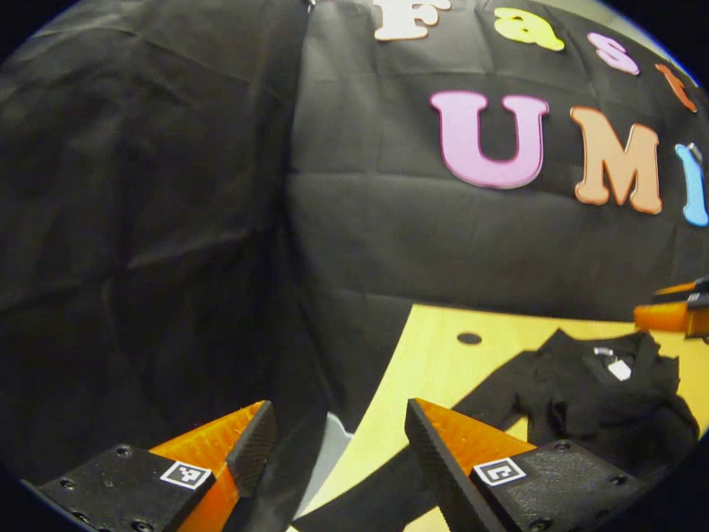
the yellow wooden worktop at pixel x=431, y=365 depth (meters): 0.40
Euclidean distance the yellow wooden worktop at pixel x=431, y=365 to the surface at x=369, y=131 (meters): 0.66
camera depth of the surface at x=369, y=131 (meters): 0.69
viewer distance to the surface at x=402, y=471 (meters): 0.21
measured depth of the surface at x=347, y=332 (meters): 0.85
